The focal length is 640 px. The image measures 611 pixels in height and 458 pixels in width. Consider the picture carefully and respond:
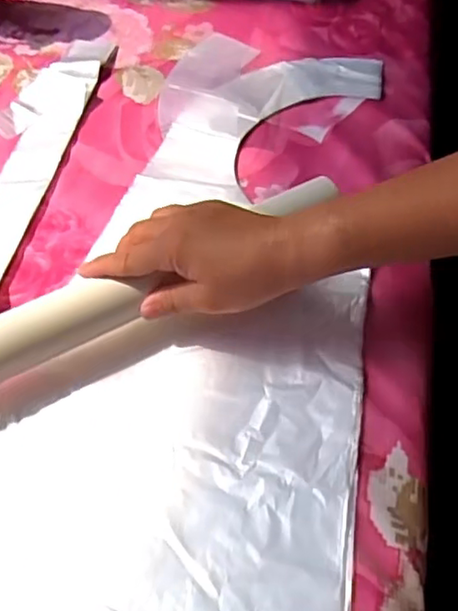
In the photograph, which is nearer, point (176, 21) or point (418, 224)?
point (418, 224)

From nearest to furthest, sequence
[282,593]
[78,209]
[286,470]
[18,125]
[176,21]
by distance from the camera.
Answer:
[282,593] < [286,470] < [78,209] < [18,125] < [176,21]

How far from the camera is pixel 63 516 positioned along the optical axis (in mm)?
376

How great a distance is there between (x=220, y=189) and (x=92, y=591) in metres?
0.30

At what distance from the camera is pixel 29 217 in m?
0.51

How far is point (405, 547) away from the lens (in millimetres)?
363

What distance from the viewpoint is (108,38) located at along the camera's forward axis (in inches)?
25.18

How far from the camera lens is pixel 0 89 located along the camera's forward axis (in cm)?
60.9

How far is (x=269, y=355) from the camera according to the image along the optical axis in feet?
1.42

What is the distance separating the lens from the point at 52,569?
0.36 metres

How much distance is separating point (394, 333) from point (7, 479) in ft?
0.87

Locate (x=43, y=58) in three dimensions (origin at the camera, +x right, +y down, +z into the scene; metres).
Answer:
(-0.188, -0.252, 0.632)

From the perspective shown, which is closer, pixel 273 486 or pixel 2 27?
pixel 273 486

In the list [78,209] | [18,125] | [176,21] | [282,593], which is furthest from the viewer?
[176,21]

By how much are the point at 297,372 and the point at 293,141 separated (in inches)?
9.08

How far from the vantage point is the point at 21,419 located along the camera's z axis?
1.347 ft

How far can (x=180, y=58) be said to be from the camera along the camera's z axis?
631 mm

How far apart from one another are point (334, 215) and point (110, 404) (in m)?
0.19

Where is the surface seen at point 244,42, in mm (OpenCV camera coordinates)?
(16, -271, 637)

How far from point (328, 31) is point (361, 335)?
0.38 meters

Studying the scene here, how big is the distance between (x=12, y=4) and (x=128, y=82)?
0.21m

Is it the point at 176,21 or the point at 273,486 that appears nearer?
the point at 273,486

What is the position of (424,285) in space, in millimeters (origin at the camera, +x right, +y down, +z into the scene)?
(138, -15, 446)
